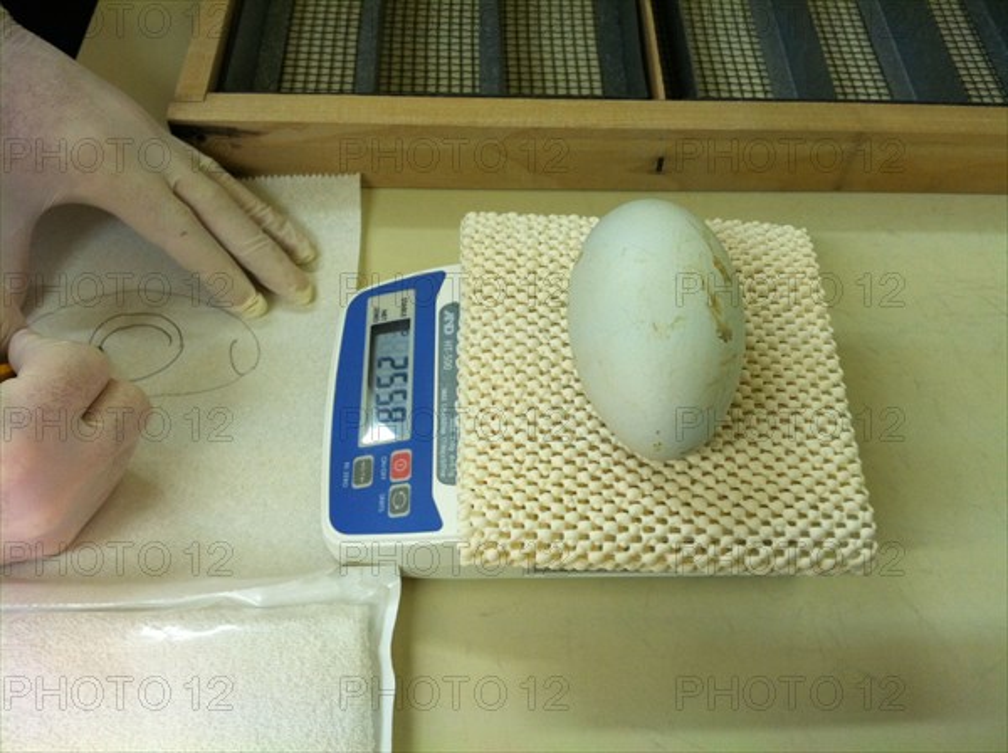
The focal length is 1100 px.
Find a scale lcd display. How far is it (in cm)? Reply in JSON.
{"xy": [388, 384], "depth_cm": 53.8}
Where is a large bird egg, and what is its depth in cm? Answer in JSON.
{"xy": [656, 326], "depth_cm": 43.2}
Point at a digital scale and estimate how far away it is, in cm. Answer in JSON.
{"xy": [393, 427], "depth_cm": 52.3}
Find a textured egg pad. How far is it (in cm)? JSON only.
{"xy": [620, 493], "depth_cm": 46.4}
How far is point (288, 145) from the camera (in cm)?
62.2
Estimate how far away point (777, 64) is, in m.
0.652
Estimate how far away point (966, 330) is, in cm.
61.6
